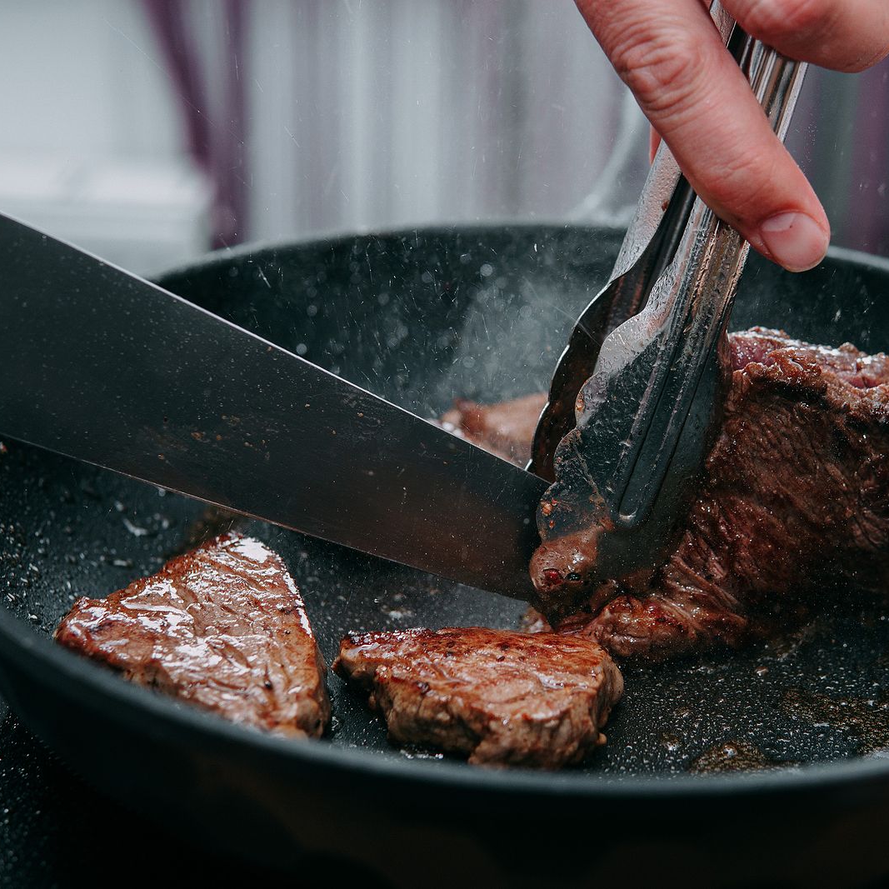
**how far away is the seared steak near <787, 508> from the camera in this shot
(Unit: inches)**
around 13.7 inches

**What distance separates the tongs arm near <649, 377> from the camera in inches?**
around 13.0 inches

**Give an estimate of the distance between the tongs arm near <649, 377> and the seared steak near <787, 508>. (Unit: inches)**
around 1.8 inches

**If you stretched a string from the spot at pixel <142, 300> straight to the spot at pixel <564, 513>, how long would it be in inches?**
around 3.9 inches

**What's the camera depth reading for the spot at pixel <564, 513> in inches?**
around 13.4 inches

